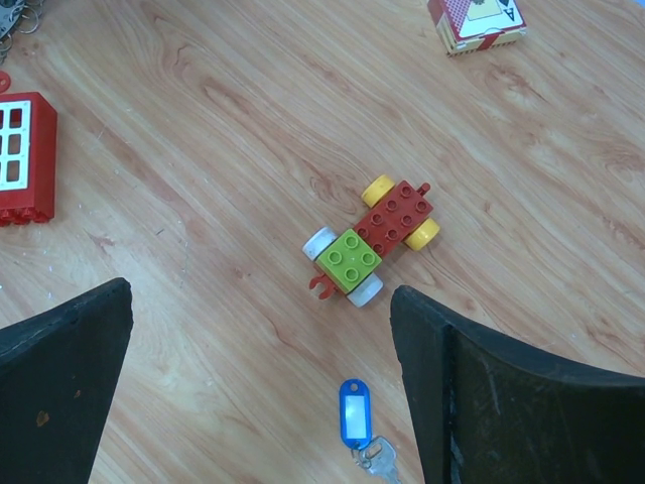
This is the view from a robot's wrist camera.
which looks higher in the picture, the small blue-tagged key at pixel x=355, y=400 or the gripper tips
The gripper tips are higher in the picture.
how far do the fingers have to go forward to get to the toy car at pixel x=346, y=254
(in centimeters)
10.2 cm in the pointing direction.
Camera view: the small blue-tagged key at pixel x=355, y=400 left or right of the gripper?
Right.
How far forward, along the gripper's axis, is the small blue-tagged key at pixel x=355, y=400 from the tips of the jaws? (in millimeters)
About 30 mm along the axis.
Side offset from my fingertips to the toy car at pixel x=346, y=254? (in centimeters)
That's 5.3 cm to the right.
